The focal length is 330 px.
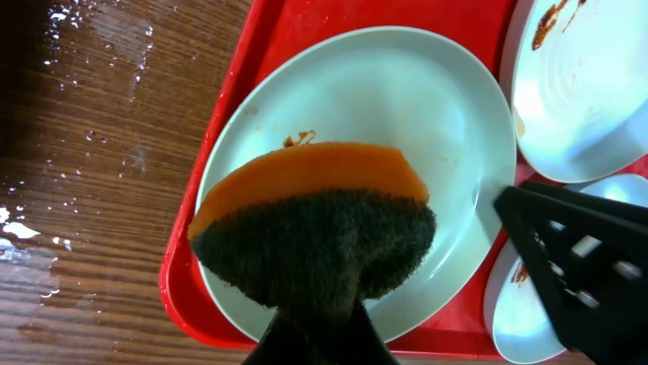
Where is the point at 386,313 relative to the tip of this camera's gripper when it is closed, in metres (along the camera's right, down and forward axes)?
(0.042, 0.053, 0.124)

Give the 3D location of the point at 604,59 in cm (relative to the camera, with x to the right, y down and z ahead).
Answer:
(18.2, -8.1, 21.2)

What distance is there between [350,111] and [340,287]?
4.44 inches

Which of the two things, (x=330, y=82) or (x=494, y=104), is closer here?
(x=330, y=82)

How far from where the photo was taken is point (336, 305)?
68 mm

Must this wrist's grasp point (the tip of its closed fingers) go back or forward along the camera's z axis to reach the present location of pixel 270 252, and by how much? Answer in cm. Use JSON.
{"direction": "back", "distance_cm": 2.6}

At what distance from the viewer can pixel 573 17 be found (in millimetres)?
187

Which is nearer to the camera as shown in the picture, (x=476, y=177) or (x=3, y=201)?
(x=3, y=201)

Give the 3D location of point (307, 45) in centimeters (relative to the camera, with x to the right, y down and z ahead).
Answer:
(-0.8, -6.3, 15.0)

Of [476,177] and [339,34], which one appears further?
[476,177]

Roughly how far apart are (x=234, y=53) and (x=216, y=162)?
0.155ft

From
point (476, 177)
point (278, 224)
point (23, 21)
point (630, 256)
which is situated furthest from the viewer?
point (476, 177)

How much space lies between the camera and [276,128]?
15.5cm

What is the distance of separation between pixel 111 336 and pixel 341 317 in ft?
0.522

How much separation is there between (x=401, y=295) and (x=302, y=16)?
0.593 feet

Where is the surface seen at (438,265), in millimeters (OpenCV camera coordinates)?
(78, 56, 225)

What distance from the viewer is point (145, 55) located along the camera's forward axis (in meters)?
0.130

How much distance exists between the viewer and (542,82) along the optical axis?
0.203 meters

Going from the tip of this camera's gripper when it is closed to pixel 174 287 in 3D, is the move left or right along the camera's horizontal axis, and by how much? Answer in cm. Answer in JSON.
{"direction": "left", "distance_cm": 7.2}

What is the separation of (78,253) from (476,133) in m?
0.214

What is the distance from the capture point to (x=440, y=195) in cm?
20.6

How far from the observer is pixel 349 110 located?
16.4 centimetres

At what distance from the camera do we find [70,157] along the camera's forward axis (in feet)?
0.438

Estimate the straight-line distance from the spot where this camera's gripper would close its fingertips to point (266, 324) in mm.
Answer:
98

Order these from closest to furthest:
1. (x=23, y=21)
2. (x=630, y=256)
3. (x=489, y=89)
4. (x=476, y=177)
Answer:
(x=23, y=21) → (x=630, y=256) → (x=489, y=89) → (x=476, y=177)

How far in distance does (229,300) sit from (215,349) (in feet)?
0.169

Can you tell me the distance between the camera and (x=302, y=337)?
0.064 metres
